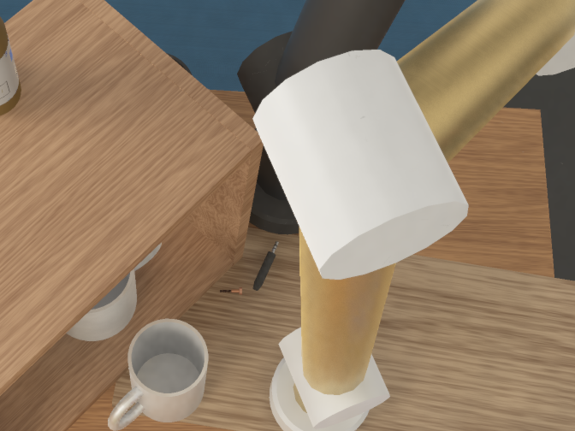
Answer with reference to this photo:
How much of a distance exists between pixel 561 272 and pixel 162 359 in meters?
1.152

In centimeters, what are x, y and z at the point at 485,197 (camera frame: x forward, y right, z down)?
(111.6, 20.6, -1.8)

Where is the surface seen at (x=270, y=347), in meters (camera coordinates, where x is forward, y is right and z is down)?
(1.031, -0.016, 0.127)

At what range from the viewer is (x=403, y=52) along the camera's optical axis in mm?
1534

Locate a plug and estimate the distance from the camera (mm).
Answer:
(265, 268), 1052 mm

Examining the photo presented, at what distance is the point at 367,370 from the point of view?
2.925 feet

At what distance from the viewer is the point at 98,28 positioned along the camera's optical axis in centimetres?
84.0

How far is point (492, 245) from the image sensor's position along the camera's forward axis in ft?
3.595

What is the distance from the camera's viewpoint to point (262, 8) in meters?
1.433

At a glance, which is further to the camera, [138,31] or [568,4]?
[138,31]

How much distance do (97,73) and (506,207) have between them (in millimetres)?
484

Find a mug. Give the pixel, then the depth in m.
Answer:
(164, 370), 1.008 m

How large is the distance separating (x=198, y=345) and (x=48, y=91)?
26.3cm

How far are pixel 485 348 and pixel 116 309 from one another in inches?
14.37

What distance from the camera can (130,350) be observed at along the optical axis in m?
0.906

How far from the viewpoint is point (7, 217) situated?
773 millimetres

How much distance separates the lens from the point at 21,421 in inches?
38.05

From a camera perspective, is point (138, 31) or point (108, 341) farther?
point (108, 341)

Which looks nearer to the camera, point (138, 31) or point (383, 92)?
point (383, 92)
